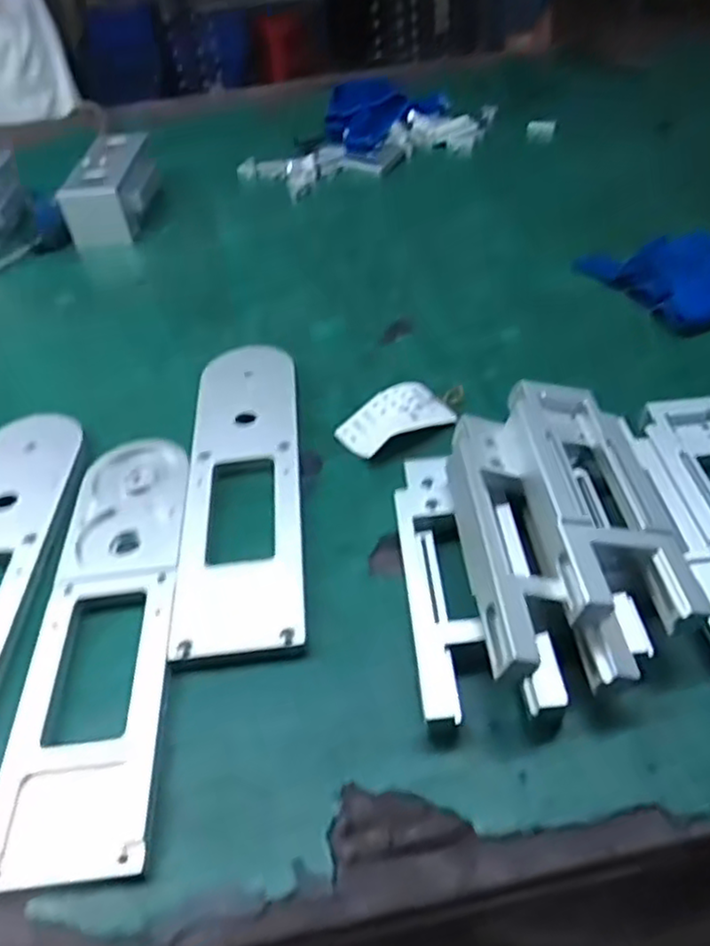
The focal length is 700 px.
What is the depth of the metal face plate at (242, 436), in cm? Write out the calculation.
Edge pixels: (226, 352), (238, 657)
Real span ≈ 22.4 cm
Span in pixels = √((238 - 226)² + (657 - 352)²) = 305 px
Distance = focal length × real span / span in pixels = 700 × 22.4 / 305 = 51.4 cm
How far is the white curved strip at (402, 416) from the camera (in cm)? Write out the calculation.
Edge pixels: (338, 441), (439, 398)
Real span ≈ 8.7 cm
Span in pixels = √((439 - 338)² + (441 - 398)²) = 110 px
Distance = focal length × real span / span in pixels = 700 × 8.7 / 110 = 55.4 cm
